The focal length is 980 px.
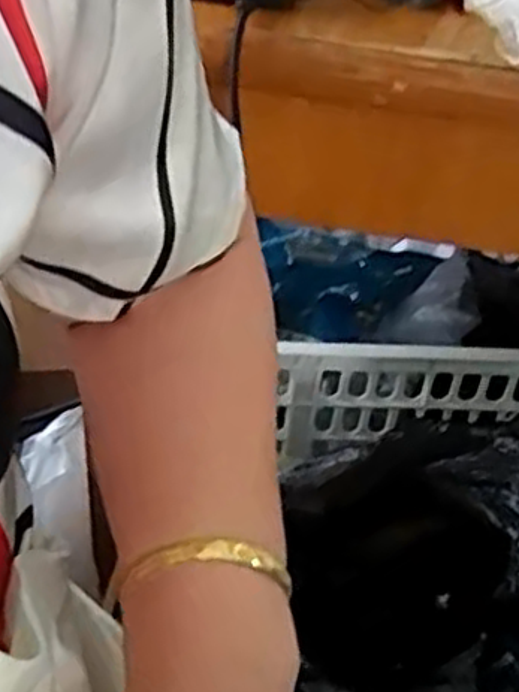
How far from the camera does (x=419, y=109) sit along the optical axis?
565 mm

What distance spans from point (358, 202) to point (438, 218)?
2.23 inches

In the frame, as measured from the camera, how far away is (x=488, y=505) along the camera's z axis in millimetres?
662

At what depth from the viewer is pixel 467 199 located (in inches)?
23.10

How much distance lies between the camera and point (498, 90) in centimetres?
55.6

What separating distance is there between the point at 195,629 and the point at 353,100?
363mm

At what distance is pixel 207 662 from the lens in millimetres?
289

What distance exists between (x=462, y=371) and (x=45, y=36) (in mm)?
693

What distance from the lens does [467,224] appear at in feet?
1.961

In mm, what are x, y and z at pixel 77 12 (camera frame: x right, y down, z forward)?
(-41, -74, 233)

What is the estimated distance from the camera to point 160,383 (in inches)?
14.40

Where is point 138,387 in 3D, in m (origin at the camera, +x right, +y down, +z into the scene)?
(-0.045, 0.016, 0.366)

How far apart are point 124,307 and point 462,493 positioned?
38.7 centimetres

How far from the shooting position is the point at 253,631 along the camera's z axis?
0.312m

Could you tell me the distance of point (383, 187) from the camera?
2.035ft

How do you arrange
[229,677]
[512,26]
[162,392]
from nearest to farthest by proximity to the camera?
1. [229,677]
2. [162,392]
3. [512,26]

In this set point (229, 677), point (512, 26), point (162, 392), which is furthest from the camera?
point (512, 26)

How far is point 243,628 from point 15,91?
17.9 cm

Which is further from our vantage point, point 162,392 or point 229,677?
point 162,392

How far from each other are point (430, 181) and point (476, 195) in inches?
1.19

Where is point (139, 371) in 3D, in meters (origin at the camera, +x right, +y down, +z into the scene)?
(-0.045, 0.010, 0.367)

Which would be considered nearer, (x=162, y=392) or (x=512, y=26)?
(x=162, y=392)
